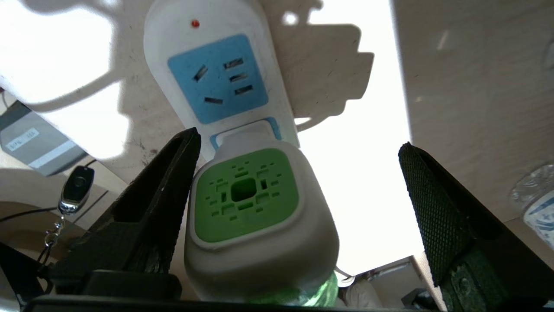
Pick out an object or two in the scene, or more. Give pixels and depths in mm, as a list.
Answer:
- grey box (37, 145): 735 mm

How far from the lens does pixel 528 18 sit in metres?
0.158

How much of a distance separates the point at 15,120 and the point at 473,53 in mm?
922

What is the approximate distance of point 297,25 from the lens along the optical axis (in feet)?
0.463

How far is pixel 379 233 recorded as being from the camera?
285 mm

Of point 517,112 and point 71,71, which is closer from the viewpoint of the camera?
point 71,71

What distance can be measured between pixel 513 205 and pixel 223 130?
315 millimetres

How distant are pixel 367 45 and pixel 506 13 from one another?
3.10 inches

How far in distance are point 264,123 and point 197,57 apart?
0.043 metres

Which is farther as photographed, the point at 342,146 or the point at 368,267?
the point at 368,267

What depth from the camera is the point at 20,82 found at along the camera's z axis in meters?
0.150

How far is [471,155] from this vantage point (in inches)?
8.95

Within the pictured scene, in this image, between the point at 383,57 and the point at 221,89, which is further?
the point at 383,57

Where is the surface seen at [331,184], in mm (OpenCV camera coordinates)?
(43, 21, 223)

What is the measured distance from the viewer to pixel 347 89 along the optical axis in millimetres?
169

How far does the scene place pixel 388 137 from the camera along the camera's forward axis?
0.653 feet

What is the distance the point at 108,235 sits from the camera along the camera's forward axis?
0.071 metres

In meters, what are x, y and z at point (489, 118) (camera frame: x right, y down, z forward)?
(0.155, -0.029, 0.204)
